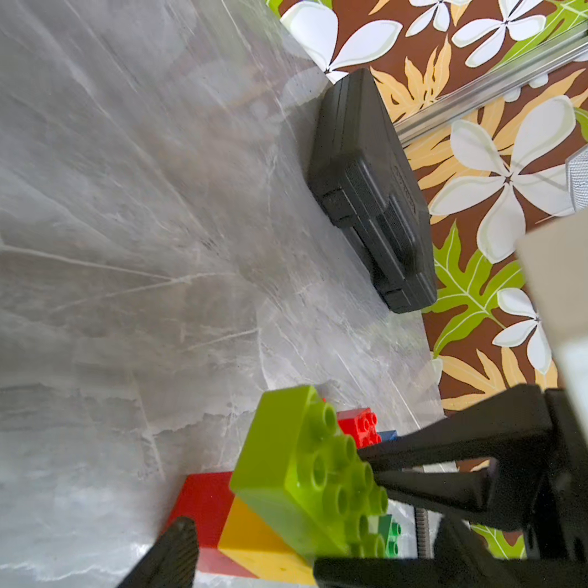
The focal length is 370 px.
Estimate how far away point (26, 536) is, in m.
0.13
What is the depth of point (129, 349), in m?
0.18
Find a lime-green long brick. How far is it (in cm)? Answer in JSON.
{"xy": [302, 477], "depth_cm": 10.1}
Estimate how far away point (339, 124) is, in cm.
39.5
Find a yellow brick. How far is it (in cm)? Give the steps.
Pixel: (250, 542)
Edges: (226, 521), (294, 583)
Size in the image = √((294 − 226)² + (583 − 521)²) = 92 px
Real size ≈ 3.5 cm
Distance from the camera = focal length × real size ÷ size in the image = 370 × 3.5 ÷ 92 = 14.1 cm
